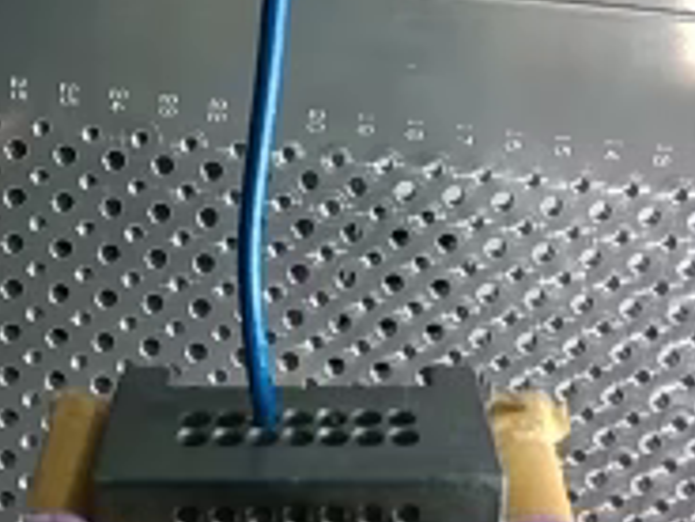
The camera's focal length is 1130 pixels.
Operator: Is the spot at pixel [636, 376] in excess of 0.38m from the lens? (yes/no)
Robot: Yes.
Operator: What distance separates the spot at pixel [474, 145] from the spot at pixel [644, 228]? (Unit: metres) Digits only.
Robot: 0.079
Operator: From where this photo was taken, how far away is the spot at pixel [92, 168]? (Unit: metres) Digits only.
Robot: 0.438
